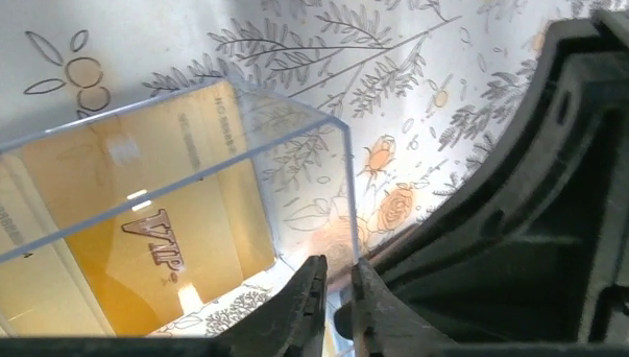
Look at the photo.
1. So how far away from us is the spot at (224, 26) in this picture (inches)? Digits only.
6.3
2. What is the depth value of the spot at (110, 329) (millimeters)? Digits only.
169
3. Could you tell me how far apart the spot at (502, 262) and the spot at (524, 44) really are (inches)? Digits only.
7.6
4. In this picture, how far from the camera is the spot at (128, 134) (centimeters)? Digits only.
15.4
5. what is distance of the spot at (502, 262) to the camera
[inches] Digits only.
4.8
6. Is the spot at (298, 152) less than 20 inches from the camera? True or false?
true
